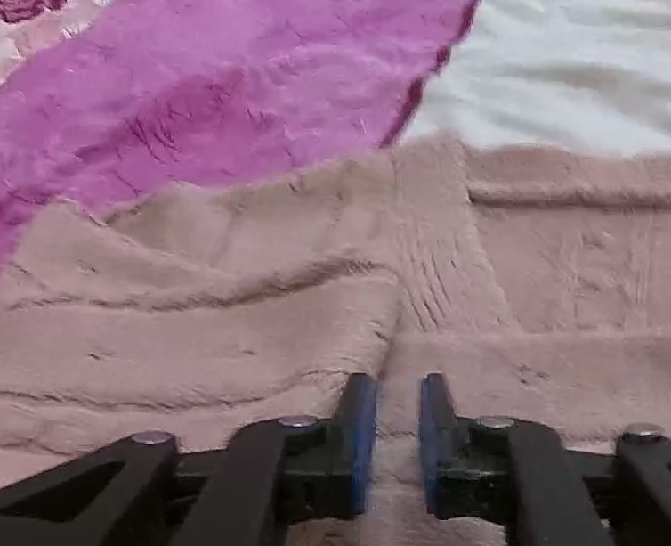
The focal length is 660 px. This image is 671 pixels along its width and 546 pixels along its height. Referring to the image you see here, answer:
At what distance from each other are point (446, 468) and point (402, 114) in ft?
0.869

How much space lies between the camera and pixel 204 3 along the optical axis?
0.560 meters

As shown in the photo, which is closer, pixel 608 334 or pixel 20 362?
pixel 608 334

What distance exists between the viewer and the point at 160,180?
1.156ft

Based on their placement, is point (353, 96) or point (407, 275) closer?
point (407, 275)

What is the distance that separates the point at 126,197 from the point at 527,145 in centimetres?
20.6

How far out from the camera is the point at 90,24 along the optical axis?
0.616 meters

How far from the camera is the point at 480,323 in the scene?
0.697 feet

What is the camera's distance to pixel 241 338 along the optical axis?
8.21 inches

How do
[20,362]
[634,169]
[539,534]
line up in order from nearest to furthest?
[539,534] → [20,362] → [634,169]

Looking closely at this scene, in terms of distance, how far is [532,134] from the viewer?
29.0cm

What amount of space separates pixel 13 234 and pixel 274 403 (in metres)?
0.240

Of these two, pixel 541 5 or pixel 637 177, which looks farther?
pixel 541 5

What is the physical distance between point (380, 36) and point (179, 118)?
146 mm

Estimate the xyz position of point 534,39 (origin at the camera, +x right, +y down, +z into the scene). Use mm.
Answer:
(117, -138, 364)

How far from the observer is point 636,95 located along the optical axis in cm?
29.1

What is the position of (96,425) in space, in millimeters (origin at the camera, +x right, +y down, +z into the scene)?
(-74, 47, 192)

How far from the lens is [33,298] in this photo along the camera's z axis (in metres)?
0.247

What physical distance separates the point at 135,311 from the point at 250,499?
0.166 m

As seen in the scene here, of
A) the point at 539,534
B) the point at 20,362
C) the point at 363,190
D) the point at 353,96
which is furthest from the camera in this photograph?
the point at 353,96

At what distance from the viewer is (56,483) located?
0.080m

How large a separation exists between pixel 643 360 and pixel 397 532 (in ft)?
0.305

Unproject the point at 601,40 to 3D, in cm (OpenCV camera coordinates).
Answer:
(15.0, -13.2, 34.1)
